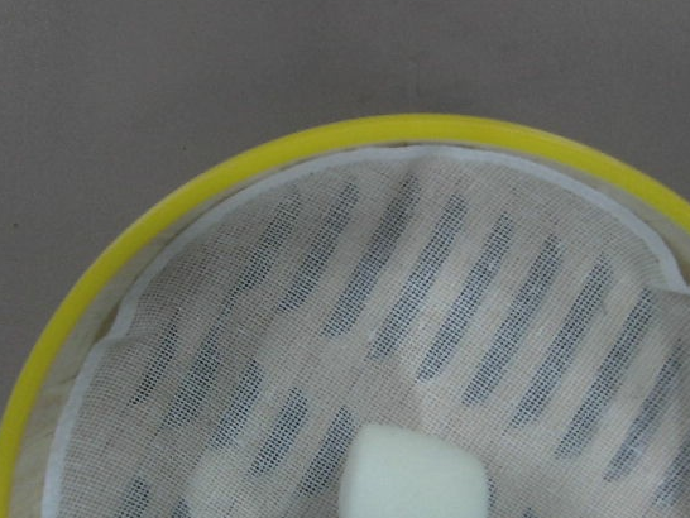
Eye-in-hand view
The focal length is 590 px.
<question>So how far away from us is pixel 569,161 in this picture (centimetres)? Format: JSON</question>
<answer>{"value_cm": 14.2}</answer>
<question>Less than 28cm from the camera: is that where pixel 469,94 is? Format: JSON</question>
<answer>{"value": true}</answer>
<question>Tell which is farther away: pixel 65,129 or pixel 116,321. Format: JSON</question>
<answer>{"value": "pixel 65,129"}</answer>
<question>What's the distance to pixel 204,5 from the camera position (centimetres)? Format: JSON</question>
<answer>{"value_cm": 20.8}</answer>
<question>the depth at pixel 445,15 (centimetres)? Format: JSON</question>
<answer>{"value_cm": 20.1}</answer>
